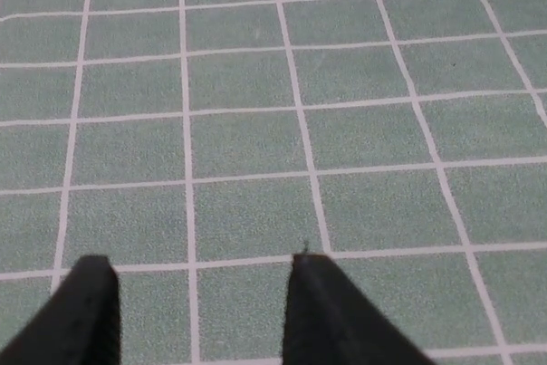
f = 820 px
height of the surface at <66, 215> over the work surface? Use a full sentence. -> Measured up from the work surface, the surface at <66, 215> is at 0.0 cm.
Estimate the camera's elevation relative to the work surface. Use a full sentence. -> The camera is 23.4 cm above the work surface.
